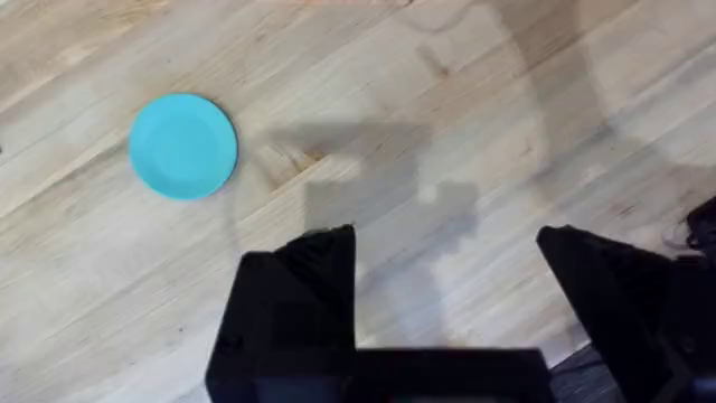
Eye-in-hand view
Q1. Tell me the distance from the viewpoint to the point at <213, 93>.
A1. about 44.8 centimetres

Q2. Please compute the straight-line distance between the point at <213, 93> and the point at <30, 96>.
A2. about 19.5 centimetres

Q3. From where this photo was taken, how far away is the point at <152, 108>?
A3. about 44.1 centimetres

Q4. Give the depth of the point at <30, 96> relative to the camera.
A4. about 44.0 centimetres

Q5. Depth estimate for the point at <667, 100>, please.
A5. about 47.0 centimetres

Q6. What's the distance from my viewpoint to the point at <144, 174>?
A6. about 44.6 centimetres

